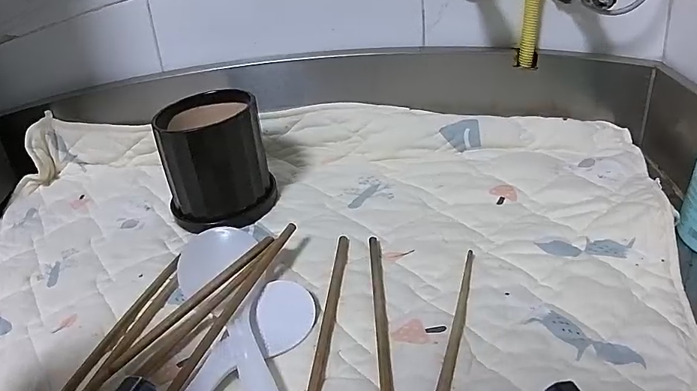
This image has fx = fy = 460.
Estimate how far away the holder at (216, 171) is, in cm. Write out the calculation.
Actual size ≈ 9.9 cm
Opposite edges: (164, 173), (265, 150)
Size in pixels = √((265 − 164)² + (173 − 150)²) = 104 px
Distance = focal length × actual size / size in pixels = 460 × 9.9 / 104 = 43.8 cm
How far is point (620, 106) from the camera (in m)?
0.497
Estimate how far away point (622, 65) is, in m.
0.466
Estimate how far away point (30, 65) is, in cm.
52.1
